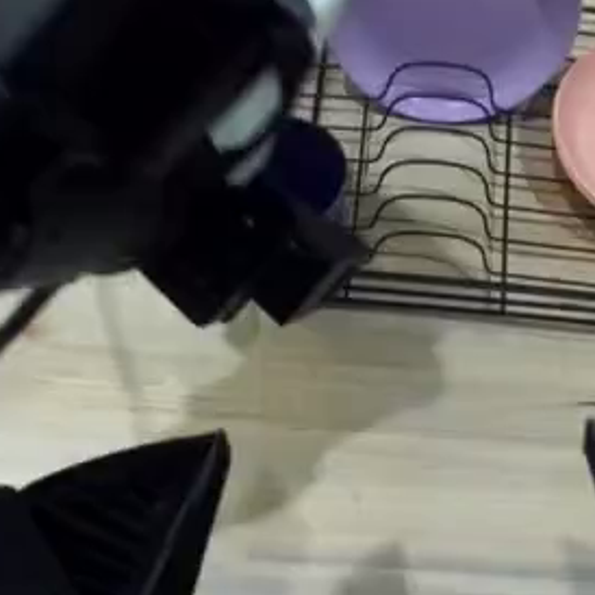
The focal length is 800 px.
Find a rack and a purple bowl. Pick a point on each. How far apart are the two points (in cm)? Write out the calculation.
Rack: pixel (489, 242), depth ≈ 58.1 cm
Purple bowl: pixel (452, 55), depth ≈ 57.4 cm
Difference in the image plane ≈ 13.7 cm
Depth difference = 58.1 - 57.4 = 0.7 cm
Straight-line distance = √(difference in the image plane² + depth difference²) = √(13.7² + 0.7²) = 13.7 cm
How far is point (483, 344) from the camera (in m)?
0.558
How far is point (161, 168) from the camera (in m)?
0.224
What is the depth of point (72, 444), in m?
0.524
